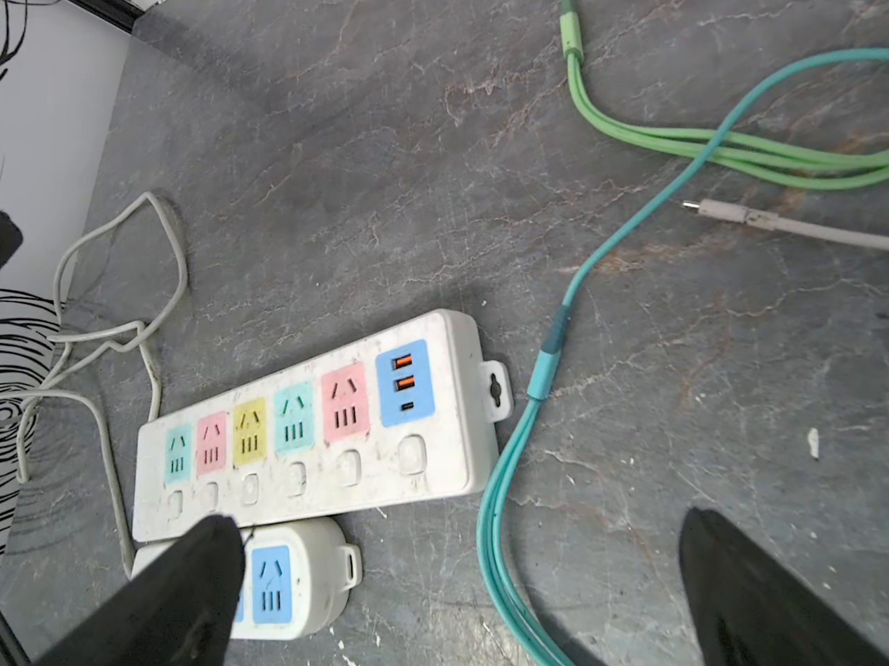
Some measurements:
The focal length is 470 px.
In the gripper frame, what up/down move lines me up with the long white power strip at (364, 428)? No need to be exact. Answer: The gripper's vertical error to the long white power strip at (364, 428), expressed in its own frame, is 0.09 metres down.
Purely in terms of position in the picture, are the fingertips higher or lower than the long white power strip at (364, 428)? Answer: In the picture, the fingertips appear lower than the long white power strip at (364, 428).
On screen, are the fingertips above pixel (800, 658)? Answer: Yes.
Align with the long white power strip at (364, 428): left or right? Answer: Aligning the TCP with the long white power strip at (364, 428) requires a shift to the left.
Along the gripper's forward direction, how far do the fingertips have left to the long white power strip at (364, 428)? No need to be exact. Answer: The along-axis distance from the fingertips to the long white power strip at (364, 428) works out to 0.12 metres.
